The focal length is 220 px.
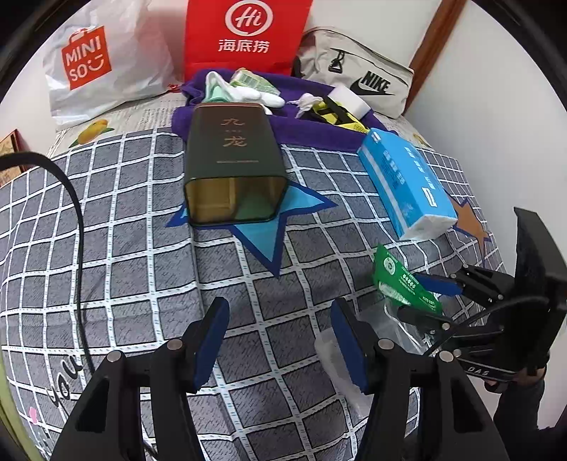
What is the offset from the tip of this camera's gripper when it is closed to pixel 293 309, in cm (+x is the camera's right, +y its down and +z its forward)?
(1.1, 1.5, 3.7)

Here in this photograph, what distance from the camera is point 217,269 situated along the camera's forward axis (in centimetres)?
17.0

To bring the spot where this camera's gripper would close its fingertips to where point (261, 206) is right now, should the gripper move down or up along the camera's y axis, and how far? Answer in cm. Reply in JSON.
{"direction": "up", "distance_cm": 6.9}

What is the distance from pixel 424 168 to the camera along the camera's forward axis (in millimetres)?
234

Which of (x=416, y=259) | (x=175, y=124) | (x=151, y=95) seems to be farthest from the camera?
(x=151, y=95)

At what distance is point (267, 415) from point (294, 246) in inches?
5.66

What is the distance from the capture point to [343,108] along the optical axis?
0.320m

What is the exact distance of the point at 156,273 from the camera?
154 millimetres

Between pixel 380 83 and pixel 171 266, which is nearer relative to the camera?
pixel 171 266

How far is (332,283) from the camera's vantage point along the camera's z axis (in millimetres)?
184

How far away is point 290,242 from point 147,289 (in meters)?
0.129

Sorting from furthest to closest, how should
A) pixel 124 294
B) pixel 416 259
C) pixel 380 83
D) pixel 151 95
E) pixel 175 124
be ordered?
1. pixel 380 83
2. pixel 151 95
3. pixel 416 259
4. pixel 175 124
5. pixel 124 294

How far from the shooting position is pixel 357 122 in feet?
0.998

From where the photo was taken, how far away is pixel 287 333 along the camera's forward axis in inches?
6.23

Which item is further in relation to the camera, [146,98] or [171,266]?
[146,98]

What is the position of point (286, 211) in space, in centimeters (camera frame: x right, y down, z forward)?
(0.6, -3.4, 21.3)

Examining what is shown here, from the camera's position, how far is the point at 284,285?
0.572ft

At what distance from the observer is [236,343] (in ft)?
0.478

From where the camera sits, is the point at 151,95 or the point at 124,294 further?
the point at 151,95

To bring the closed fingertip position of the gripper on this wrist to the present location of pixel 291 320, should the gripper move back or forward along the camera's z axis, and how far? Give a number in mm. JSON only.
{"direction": "forward", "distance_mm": 33}

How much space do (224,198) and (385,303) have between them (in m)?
0.174

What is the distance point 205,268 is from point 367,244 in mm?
160

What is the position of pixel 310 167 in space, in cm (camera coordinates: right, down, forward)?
(3.7, -9.6, 25.2)

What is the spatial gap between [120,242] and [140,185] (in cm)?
6.5

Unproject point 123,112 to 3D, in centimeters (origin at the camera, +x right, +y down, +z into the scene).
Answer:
(-26.7, -22.9, 24.6)

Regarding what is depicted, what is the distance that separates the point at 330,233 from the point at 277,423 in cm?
17.8

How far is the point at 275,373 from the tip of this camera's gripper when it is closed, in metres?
0.059
